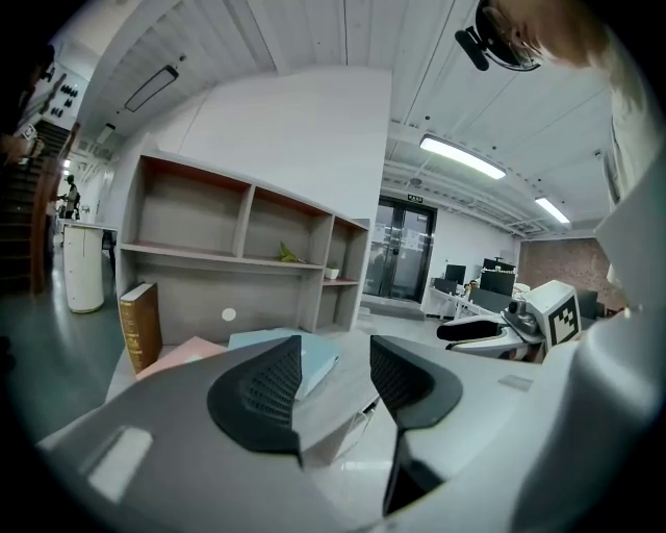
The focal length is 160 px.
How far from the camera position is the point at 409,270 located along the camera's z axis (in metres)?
3.537

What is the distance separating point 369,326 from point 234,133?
1.897 meters

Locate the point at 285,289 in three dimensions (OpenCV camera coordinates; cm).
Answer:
(-20.7, 11.0, 63.8)

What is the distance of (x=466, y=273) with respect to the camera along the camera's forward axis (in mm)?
3322

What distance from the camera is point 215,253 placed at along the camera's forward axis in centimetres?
37.9

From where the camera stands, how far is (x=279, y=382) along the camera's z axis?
0.223ft

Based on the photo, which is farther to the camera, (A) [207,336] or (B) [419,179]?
(B) [419,179]

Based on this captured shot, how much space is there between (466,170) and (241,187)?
3.124m

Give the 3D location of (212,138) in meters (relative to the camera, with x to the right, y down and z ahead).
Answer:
(-0.428, -0.439, 0.378)

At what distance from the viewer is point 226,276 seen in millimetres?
467

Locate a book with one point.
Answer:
[138, 326]

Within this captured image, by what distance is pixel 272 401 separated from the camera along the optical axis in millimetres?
61

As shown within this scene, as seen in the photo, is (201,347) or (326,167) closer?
(201,347)

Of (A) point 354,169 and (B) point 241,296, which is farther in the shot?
(A) point 354,169

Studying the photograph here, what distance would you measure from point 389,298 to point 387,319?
2.445 ft

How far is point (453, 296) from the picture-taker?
8.087 feet

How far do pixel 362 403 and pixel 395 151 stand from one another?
2.863 metres

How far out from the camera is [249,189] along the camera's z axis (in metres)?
0.377
